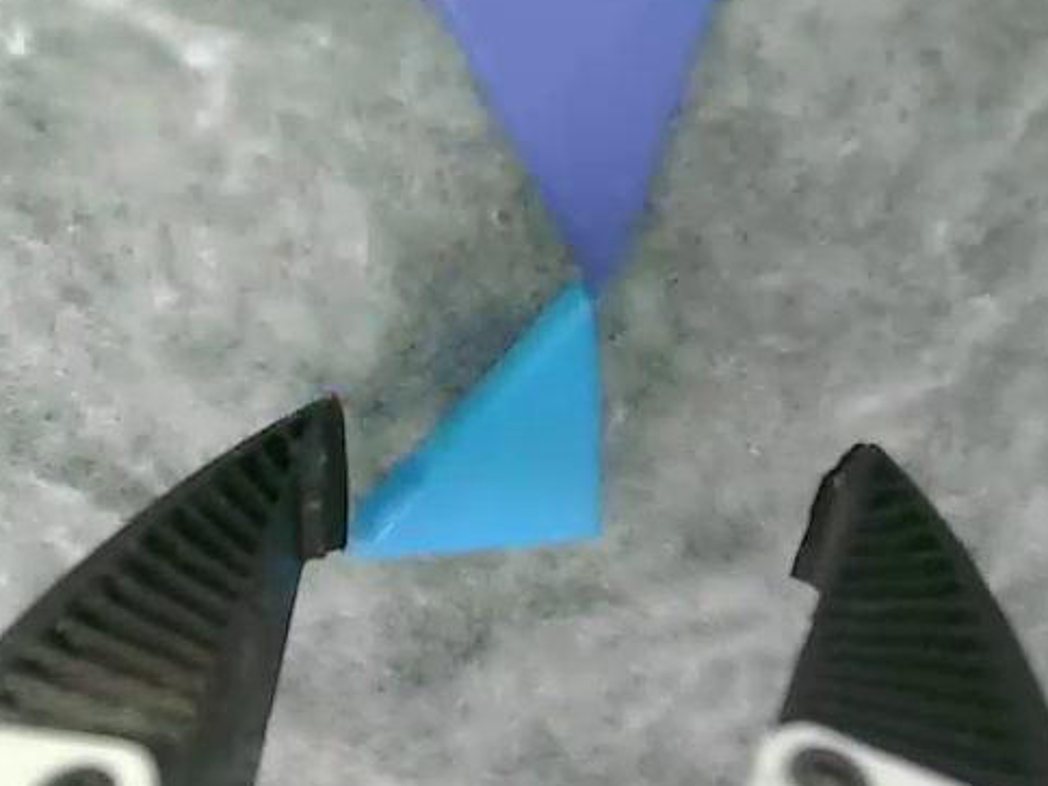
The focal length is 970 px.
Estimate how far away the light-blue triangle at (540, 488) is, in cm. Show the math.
True span ≈ 2.4 cm
Edges: (458, 409), (589, 535)
Apparent span = √((589 - 458)² + (535 - 409)²) = 182 px
Depth = focal length · true span / apparent span = 970 · 2.4 / 182 = 12.8 cm
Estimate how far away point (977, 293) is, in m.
0.121
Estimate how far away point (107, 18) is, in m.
0.108
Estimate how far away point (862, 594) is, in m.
0.096
